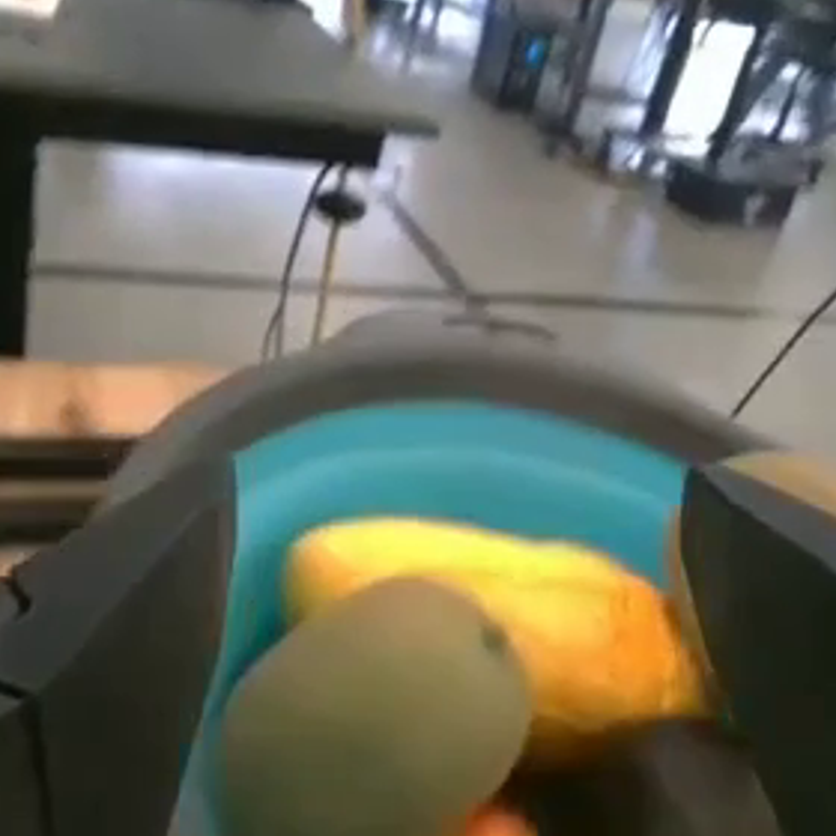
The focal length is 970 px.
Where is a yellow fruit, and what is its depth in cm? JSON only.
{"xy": [577, 610], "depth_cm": 22.9}
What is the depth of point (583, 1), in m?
4.75
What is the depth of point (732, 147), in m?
4.65
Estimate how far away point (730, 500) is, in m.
0.10
